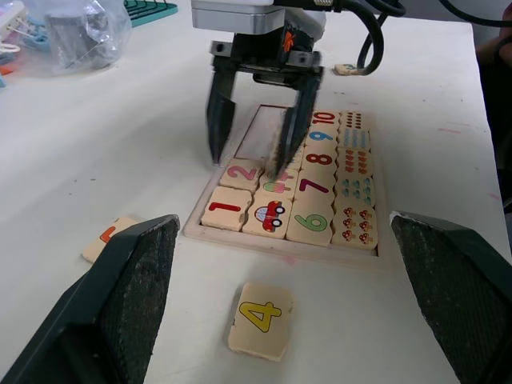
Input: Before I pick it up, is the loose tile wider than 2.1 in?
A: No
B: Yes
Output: A: No
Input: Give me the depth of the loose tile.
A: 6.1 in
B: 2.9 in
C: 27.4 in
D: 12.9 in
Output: A: 6.1 in
